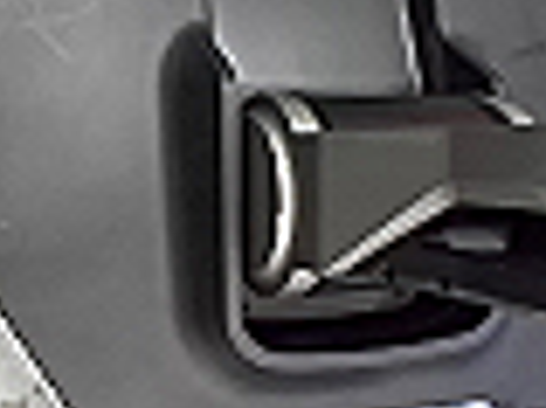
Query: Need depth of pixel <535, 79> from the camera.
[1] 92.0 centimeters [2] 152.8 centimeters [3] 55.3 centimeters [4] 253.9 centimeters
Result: 3
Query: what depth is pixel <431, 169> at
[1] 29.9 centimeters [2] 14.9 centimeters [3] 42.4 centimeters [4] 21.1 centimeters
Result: 1
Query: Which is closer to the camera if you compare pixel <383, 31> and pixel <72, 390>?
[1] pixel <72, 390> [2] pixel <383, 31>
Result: 1
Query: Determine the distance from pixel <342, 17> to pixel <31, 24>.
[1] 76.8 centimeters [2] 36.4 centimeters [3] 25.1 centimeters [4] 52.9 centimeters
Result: 3
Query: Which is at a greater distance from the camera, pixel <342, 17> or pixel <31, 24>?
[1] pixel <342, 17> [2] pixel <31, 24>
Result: 1
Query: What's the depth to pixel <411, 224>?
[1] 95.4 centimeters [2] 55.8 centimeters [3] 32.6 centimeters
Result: 3
